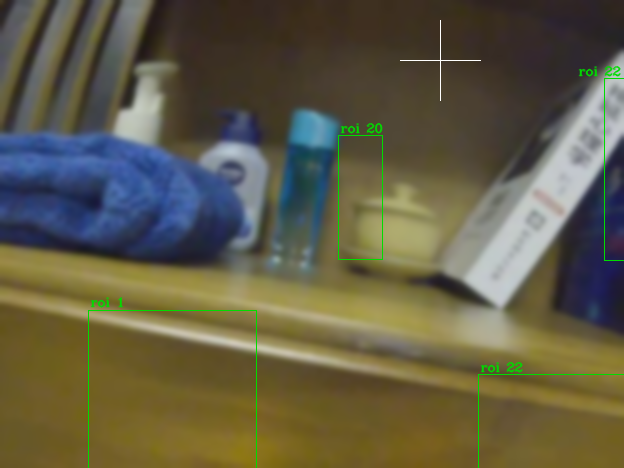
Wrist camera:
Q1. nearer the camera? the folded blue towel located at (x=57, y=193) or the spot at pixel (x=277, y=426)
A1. The spot at pixel (x=277, y=426)

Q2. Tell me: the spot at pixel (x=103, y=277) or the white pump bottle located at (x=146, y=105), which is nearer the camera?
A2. The spot at pixel (x=103, y=277)

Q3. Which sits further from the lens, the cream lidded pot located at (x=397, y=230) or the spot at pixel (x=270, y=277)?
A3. The cream lidded pot located at (x=397, y=230)

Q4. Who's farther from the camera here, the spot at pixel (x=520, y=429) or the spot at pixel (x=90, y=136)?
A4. The spot at pixel (x=90, y=136)

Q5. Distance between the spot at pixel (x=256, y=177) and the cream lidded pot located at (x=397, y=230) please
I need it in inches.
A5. Approximately 5.1 in

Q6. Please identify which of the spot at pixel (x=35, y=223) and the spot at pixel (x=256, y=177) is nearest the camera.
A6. The spot at pixel (x=35, y=223)

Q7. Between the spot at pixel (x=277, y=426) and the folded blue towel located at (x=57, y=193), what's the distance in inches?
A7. Approximately 5.9 in

